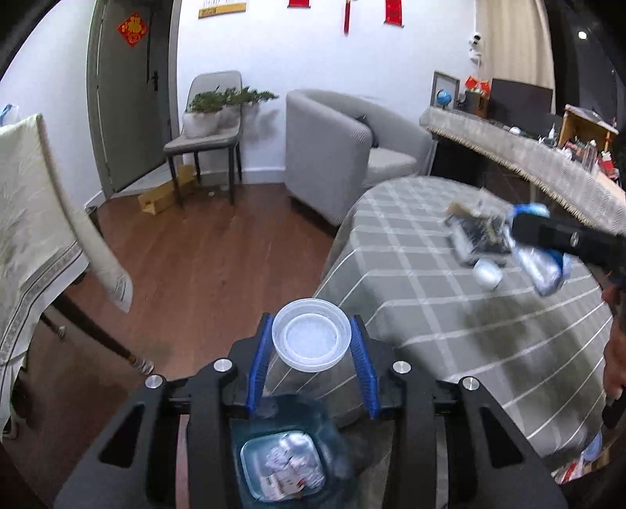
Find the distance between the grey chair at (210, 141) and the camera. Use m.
1.003

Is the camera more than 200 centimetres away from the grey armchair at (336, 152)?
No

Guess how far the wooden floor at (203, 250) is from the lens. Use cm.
101.6

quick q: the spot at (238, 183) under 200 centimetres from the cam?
Yes

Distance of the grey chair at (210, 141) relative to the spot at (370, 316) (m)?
1.164

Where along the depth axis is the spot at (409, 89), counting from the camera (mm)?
1267

